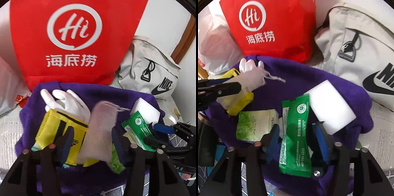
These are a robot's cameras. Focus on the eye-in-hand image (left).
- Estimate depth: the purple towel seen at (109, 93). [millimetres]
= 227
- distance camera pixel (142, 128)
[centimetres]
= 19.4
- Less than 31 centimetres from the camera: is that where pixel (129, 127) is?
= Yes.
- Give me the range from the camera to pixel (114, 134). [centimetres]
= 10.2
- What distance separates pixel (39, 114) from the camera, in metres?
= 0.148
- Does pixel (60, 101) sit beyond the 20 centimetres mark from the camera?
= No.
